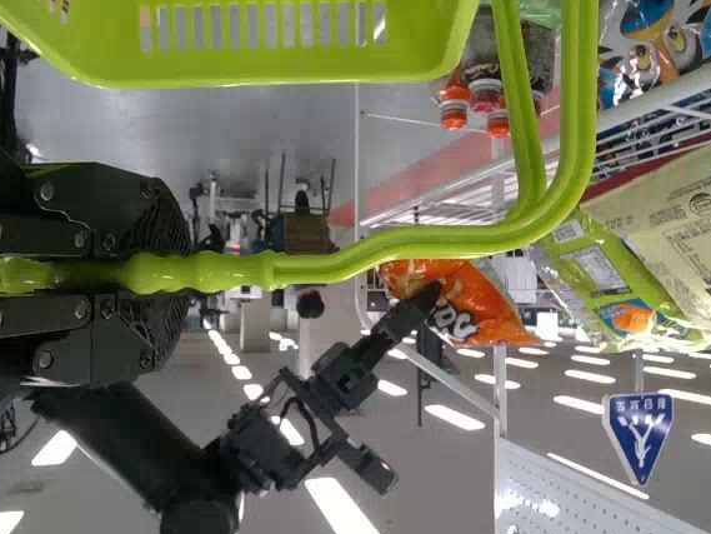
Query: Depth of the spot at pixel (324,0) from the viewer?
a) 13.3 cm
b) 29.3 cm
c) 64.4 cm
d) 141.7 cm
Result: b
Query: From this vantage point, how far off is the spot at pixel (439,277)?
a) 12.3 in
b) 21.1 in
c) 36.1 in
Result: b
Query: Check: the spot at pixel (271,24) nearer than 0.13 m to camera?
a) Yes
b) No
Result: b
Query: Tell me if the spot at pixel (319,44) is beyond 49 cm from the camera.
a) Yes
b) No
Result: b
